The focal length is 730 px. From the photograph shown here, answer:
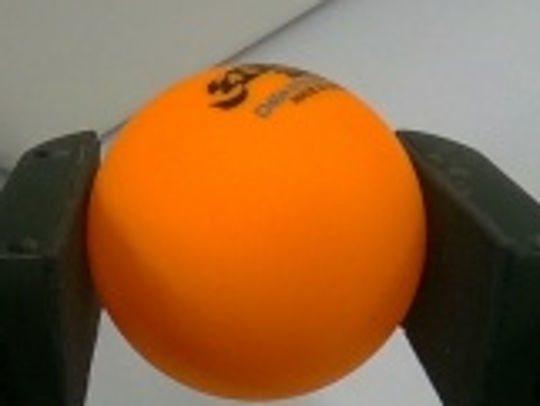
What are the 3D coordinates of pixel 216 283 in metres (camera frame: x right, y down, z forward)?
(-0.006, 0.009, 0.081)

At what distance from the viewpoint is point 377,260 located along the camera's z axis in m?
0.086

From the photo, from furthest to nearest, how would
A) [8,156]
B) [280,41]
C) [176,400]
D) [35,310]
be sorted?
1. [280,41]
2. [8,156]
3. [176,400]
4. [35,310]

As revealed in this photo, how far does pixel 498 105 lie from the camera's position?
0.235 m

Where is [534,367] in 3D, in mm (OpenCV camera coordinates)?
(28, 18, 82)

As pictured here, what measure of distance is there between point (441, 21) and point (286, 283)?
0.196 meters

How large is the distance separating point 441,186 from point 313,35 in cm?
18.0

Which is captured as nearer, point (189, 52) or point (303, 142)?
point (303, 142)

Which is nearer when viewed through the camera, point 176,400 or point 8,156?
point 176,400

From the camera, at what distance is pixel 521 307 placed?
3.10 inches

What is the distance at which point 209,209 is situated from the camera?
0.082m

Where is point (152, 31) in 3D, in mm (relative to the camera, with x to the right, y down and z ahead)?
(-37, -54, 227)

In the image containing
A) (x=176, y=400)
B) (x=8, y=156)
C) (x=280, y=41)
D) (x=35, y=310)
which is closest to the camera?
(x=35, y=310)

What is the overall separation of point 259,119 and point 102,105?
16.3cm

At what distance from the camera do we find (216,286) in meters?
0.081

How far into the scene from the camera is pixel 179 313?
8.3cm

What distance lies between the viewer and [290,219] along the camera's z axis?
8.2 cm

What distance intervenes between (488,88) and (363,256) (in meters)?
0.171

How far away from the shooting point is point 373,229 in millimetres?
85

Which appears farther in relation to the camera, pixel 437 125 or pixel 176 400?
pixel 437 125

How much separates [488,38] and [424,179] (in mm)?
169

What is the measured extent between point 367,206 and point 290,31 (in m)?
0.190

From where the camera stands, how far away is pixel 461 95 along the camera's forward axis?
0.240 meters
